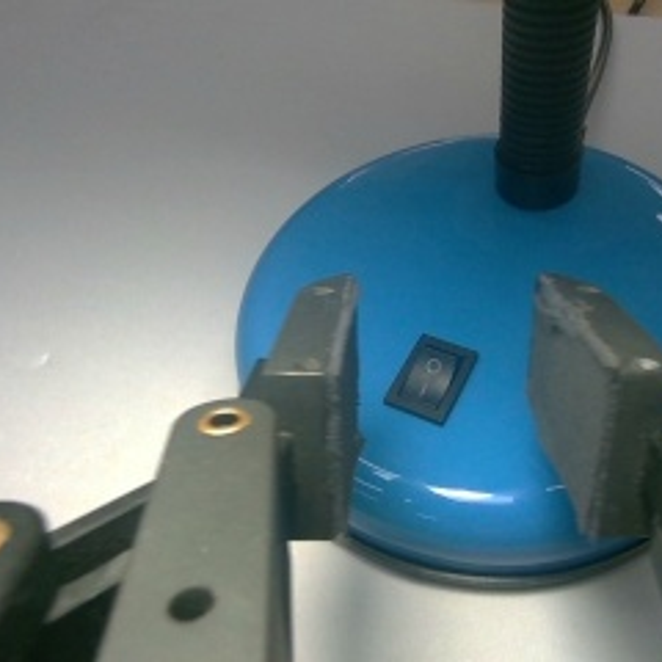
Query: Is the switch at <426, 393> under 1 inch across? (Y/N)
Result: Y
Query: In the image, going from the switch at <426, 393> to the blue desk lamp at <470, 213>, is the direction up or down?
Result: Up
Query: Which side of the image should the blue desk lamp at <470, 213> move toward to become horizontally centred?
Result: Left
